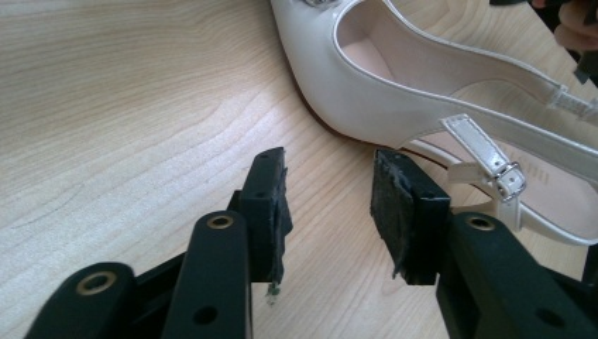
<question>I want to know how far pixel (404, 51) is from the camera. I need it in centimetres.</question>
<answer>Looks like 19.2 centimetres.</answer>
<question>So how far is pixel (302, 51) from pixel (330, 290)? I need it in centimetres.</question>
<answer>~12.5 centimetres</answer>
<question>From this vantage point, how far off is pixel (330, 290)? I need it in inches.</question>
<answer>Somewhere near 5.8 inches.</answer>
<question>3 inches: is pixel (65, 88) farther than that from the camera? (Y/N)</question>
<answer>Y</answer>
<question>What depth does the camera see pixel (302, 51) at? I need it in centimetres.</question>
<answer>16.6 centimetres from the camera.</answer>
